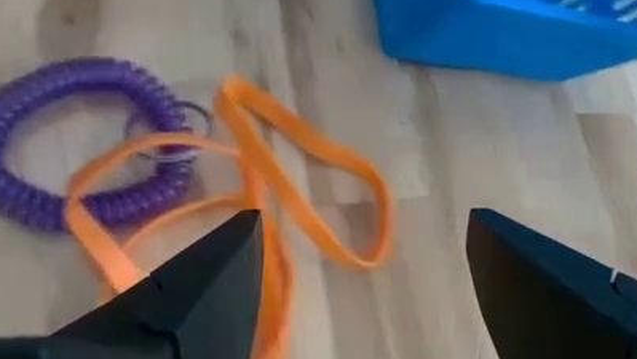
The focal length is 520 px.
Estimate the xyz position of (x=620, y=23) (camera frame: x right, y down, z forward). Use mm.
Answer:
(94, -49, 155)

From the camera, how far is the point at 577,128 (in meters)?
0.219

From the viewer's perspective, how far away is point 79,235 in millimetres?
125

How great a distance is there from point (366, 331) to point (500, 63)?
10.8cm

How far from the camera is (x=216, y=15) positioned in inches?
6.52

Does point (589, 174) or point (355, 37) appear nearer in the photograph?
point (355, 37)

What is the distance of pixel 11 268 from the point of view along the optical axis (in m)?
0.125

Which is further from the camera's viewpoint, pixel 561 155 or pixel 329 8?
pixel 561 155

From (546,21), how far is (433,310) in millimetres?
94

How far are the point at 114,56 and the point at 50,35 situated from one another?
0.018 meters

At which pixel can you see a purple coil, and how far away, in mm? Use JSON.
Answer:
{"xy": [79, 163], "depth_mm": 136}

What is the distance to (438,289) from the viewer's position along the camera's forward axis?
0.556 ft

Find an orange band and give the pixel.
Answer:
(291,197)

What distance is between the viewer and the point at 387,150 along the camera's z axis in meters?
0.177

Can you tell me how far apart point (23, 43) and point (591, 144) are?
216mm

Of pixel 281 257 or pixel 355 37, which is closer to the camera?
pixel 281 257

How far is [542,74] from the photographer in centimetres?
20.4

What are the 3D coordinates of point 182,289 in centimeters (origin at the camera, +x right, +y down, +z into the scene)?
(-1.8, 1.5, 7.1)

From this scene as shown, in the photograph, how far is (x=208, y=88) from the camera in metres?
0.157
